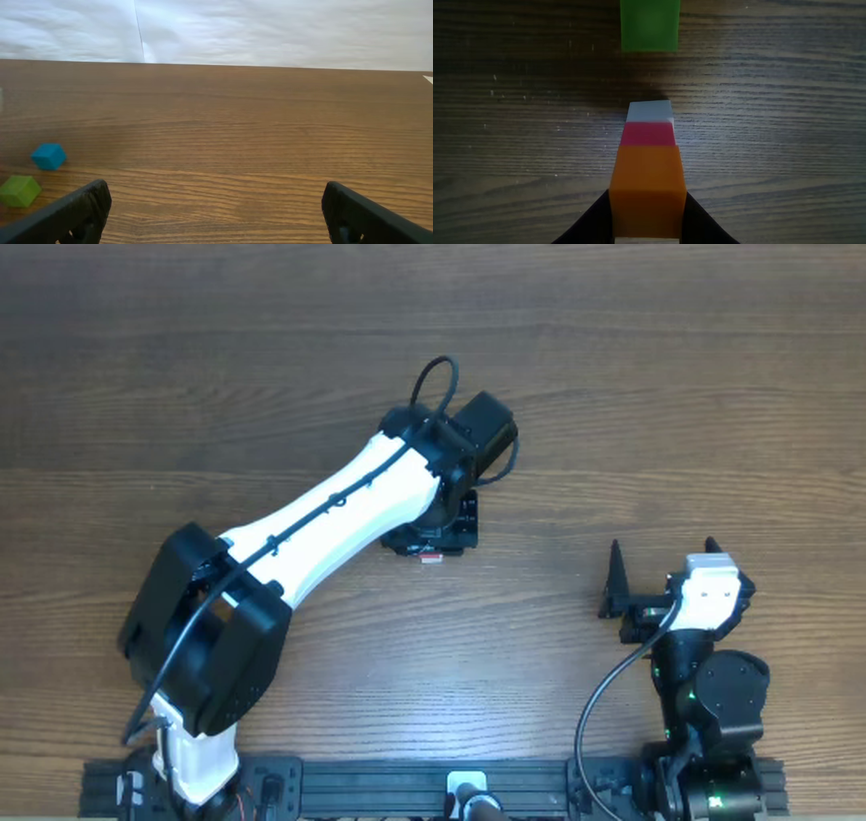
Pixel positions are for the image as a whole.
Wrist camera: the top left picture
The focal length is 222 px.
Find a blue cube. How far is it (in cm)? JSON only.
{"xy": [49, 156], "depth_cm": 30.2}
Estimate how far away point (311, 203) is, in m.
0.28
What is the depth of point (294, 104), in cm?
46.1
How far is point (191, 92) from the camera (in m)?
0.50
